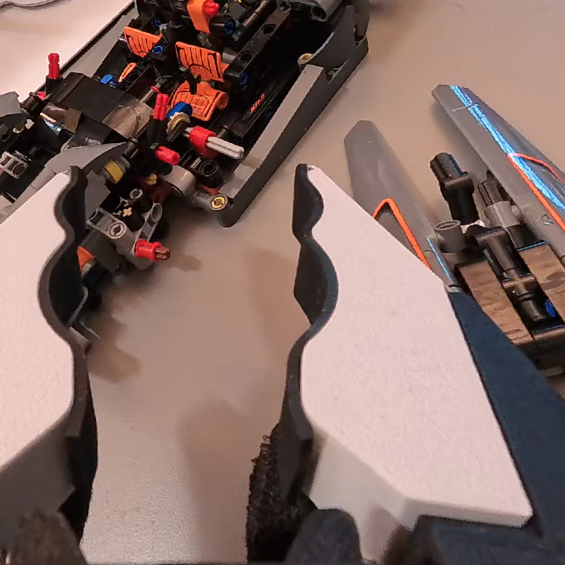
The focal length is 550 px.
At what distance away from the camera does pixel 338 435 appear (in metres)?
0.073

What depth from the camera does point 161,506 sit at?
172 mm

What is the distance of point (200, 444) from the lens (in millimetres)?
177

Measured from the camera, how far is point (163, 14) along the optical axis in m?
0.223

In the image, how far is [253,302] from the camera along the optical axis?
0.195 metres
